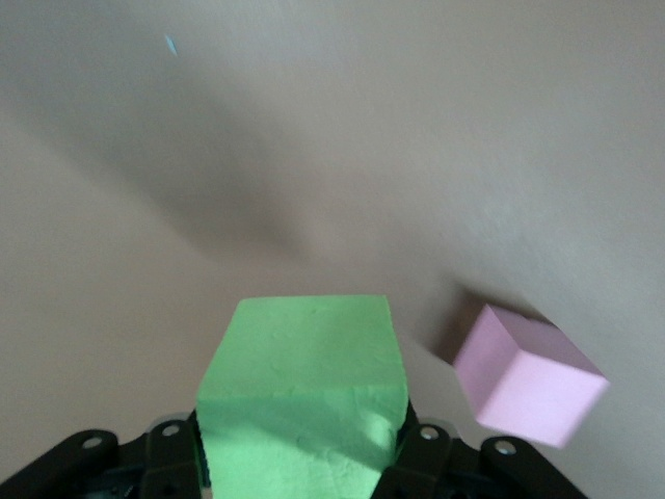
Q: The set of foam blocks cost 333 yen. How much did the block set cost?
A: The block set cost 333 yen.
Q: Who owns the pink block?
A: Can't tell from the photo
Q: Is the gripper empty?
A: No, there is a green block between its fingers.
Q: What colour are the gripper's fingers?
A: Black
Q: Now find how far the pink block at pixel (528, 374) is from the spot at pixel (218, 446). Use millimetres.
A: ~201 millimetres
